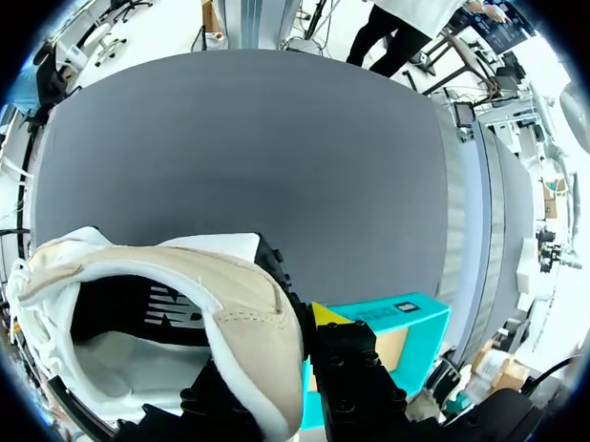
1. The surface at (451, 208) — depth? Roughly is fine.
Looks like 51 cm.
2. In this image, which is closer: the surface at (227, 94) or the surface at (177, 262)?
The surface at (177, 262) is closest.
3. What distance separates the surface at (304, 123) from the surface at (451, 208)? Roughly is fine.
They're about 53 cm apart.
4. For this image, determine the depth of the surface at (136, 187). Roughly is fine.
Approximately 35 cm.
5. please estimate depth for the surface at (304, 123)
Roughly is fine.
I'd estimate 42 cm.
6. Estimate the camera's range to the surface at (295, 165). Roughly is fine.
It's roughly 42 cm from the lens.
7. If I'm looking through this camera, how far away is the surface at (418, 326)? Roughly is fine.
Somewhere near 44 cm.
